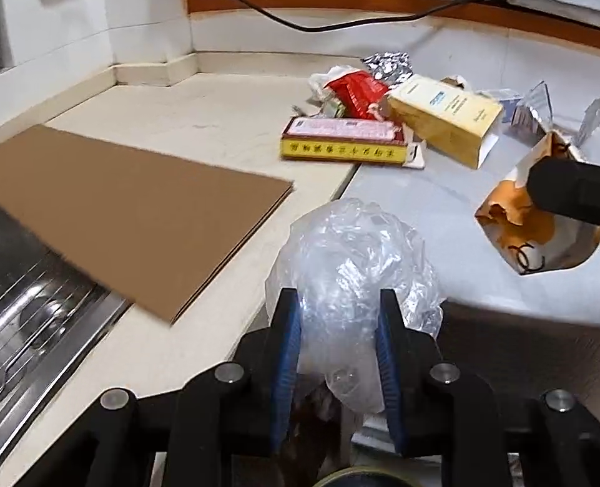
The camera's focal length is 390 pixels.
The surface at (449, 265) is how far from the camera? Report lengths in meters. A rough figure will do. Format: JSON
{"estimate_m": 0.28}
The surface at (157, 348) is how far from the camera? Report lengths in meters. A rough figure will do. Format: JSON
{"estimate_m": 0.23}
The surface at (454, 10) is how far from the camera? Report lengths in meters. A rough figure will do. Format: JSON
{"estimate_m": 0.48}
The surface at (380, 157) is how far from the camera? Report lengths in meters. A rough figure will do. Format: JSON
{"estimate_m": 0.38}
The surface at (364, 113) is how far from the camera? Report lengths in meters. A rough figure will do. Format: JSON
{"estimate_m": 0.44}
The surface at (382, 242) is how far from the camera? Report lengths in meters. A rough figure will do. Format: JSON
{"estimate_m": 0.15}
